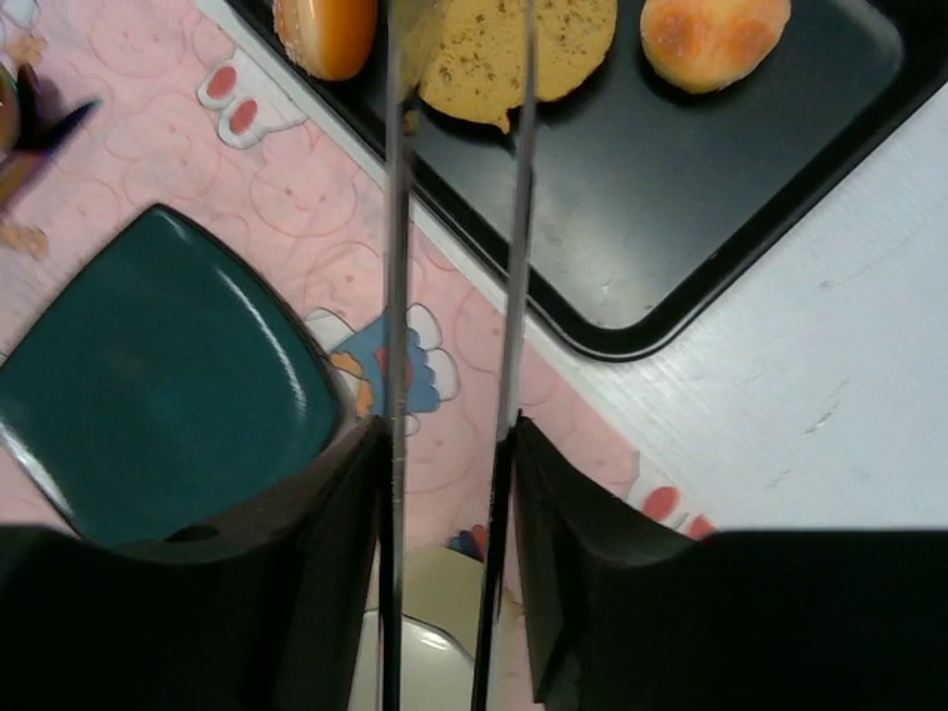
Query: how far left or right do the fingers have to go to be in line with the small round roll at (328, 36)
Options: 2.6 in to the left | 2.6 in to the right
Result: 2.6 in to the left
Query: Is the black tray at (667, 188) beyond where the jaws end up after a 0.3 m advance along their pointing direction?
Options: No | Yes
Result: No
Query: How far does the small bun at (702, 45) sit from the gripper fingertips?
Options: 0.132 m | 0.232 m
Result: 0.232 m
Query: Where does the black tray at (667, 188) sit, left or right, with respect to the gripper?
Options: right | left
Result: right
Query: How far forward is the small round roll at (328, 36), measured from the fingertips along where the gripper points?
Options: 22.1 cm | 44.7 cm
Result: 22.1 cm
